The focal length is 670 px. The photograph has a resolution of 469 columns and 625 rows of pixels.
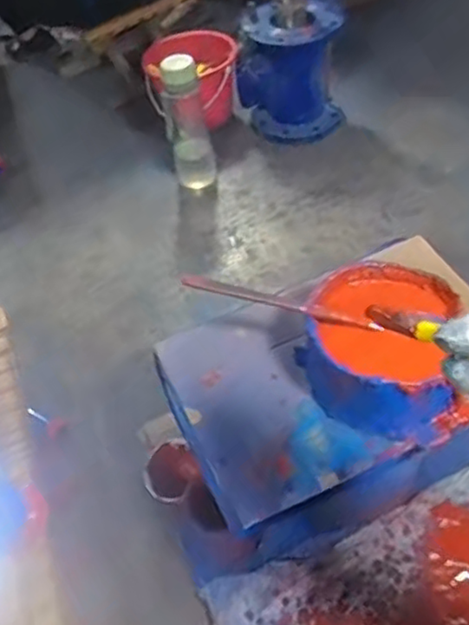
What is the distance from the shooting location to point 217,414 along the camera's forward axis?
731 mm

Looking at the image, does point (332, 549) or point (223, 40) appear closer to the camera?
point (332, 549)

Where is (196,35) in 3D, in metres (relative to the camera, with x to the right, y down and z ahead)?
(-0.082, -0.598, 1.411)

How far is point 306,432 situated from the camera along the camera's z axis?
71.6 cm

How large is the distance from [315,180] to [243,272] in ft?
0.847

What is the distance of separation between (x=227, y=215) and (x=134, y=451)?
54.3 cm

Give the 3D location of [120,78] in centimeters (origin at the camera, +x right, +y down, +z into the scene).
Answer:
(-27.6, -56.4, 157.8)

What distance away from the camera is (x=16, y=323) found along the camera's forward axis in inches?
46.82

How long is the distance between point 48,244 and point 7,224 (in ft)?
0.368

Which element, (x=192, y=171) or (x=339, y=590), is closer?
(x=339, y=590)

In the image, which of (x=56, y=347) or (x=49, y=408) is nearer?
(x=49, y=408)

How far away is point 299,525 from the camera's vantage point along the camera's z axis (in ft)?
2.862

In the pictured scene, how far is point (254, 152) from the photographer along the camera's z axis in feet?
4.454

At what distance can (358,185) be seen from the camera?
4.236 feet

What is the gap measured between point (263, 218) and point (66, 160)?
0.639 meters

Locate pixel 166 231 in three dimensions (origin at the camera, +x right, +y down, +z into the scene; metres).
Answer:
(-0.132, -0.157, 1.281)

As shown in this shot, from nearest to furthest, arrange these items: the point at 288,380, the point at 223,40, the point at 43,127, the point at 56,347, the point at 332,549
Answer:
1. the point at 288,380
2. the point at 332,549
3. the point at 56,347
4. the point at 223,40
5. the point at 43,127

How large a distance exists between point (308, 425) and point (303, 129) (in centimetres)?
88.8

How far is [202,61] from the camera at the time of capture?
56.91 inches

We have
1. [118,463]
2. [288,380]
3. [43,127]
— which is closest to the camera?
[288,380]

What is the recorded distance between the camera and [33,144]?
1648 mm

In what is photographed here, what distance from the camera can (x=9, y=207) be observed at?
1.372 metres

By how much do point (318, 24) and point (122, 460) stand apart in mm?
902
